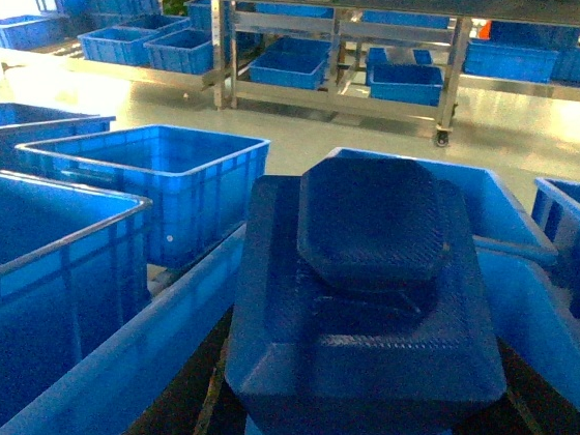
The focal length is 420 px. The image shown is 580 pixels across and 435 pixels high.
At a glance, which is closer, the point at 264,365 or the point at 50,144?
the point at 264,365

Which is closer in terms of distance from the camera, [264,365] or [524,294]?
[264,365]

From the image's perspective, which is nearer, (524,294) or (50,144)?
(524,294)

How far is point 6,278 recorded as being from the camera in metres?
0.344

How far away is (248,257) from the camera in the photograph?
75 millimetres

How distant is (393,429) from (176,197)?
1.974 feet

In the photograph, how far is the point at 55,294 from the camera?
0.396 m

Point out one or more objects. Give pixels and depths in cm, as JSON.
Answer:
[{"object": "large blue bin", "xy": [149, 363], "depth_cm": 29.2}]

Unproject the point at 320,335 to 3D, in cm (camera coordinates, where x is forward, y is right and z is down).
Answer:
(6.5, 0.5, 1.8)

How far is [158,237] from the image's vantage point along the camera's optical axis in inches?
26.57

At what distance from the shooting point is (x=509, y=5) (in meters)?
0.682

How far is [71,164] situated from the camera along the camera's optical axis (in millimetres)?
679

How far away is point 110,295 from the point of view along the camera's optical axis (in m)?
0.475

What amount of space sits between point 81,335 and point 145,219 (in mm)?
147

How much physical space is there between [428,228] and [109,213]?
0.534m

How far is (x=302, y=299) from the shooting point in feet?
0.222

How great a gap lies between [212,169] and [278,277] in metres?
0.679

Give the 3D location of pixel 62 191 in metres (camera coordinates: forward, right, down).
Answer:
(0.554, -0.292, -0.034)
